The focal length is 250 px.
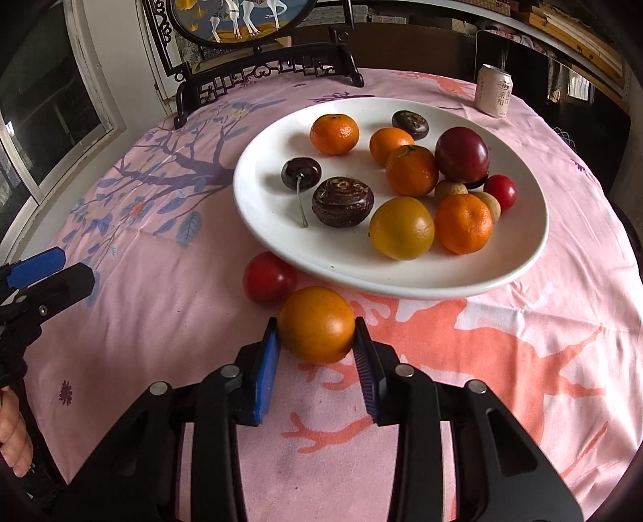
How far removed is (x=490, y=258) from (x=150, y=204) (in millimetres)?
325

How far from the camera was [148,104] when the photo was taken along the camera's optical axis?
919 mm

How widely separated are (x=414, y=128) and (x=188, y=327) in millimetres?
265

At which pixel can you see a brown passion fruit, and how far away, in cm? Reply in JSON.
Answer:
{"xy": [342, 202], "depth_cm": 14.9}

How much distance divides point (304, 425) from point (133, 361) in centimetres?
12.8

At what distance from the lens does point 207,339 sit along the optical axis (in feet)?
0.449

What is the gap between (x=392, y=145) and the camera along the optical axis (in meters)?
0.177

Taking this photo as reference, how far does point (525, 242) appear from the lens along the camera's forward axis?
0.384 feet

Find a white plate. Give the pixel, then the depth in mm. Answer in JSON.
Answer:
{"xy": [518, 257], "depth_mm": 110}

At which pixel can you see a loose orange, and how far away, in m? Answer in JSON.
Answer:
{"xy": [316, 323], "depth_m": 0.103}

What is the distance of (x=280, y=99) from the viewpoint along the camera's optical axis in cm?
35.6

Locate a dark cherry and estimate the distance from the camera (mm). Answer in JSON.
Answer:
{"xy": [301, 171], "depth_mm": 176}

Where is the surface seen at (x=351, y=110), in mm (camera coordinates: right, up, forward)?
(38, 173, 242)

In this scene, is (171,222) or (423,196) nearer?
(423,196)

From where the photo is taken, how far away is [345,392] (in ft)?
0.369

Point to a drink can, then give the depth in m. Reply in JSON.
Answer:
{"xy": [495, 92], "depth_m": 0.250}

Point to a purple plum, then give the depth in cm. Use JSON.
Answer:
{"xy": [461, 154], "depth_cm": 12.9}

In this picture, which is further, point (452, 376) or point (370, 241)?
point (370, 241)

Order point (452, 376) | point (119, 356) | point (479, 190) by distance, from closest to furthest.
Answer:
point (452, 376) → point (119, 356) → point (479, 190)

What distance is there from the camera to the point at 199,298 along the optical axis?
6.10 inches

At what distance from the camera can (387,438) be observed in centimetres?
9.5

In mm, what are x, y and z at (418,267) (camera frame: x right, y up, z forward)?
(59, -3, 139)

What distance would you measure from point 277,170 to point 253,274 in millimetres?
113
